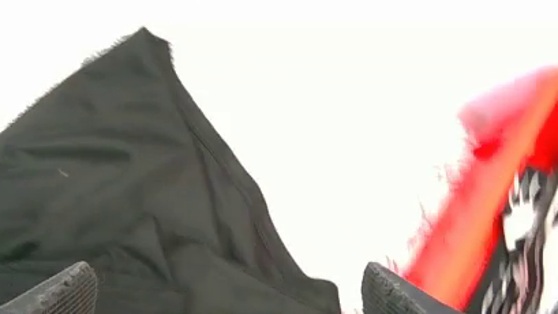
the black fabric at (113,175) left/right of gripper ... left
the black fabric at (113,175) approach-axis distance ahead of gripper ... 0.158 m
